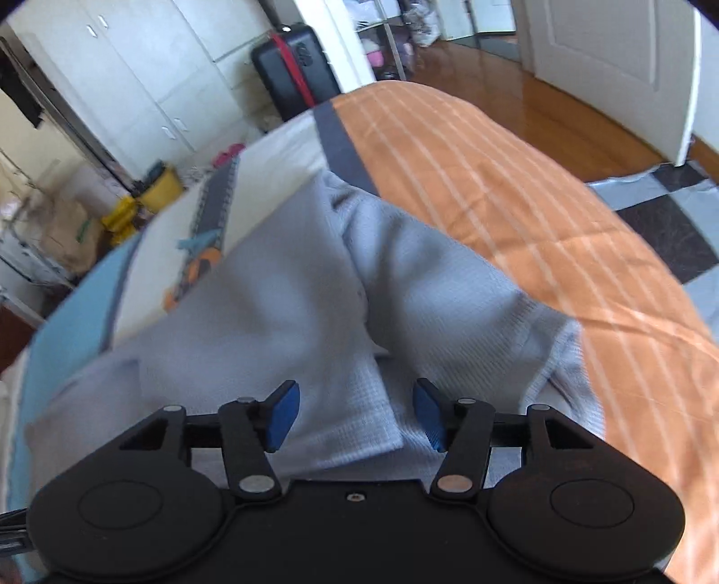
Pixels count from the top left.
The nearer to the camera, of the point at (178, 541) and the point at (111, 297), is the point at (178, 541).
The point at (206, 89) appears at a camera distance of 53 inches.
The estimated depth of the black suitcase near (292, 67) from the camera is 31 inches.
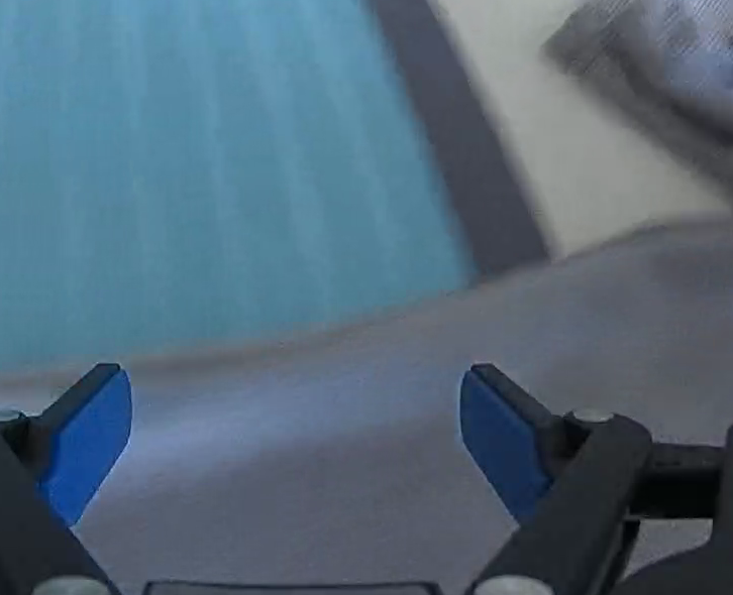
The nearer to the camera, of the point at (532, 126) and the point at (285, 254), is the point at (285, 254).
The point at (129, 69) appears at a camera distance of 10 inches.
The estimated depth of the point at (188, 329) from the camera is 8 inches.
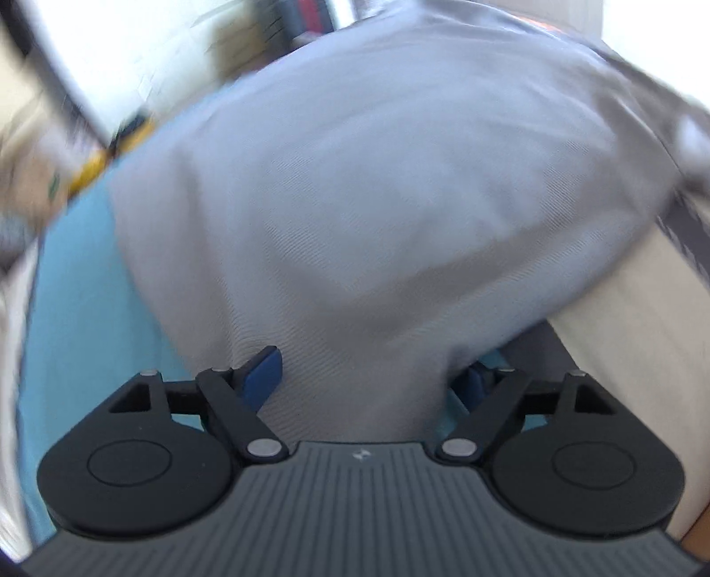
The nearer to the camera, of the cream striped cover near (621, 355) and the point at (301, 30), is the cream striped cover near (621, 355).
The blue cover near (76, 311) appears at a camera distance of 10 inches.
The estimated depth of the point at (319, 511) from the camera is 2 inches.
